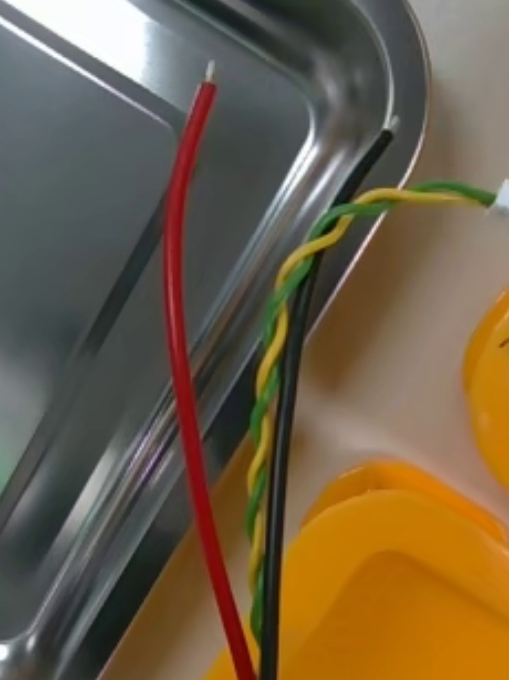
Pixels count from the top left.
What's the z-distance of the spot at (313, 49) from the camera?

Maybe 249 mm.

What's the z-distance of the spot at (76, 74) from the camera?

Roughly 263 mm.

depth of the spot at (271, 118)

I'd estimate 258 mm.

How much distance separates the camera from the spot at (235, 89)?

I'd estimate 259 mm.

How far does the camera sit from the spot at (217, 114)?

260 mm or so.

